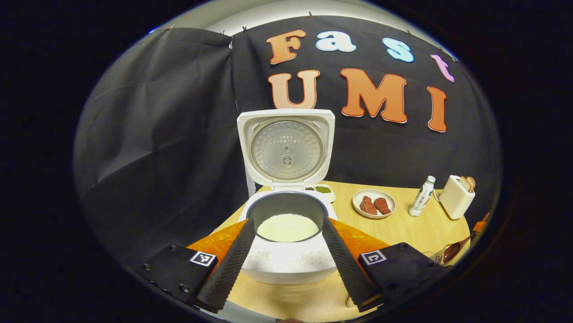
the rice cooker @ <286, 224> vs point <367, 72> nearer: rice cooker @ <286, 224>
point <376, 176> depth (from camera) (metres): 0.695
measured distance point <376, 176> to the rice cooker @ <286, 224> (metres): 0.594
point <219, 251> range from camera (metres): 0.077
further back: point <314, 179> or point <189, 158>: point <189, 158>
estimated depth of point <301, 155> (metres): 0.385
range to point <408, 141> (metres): 0.544
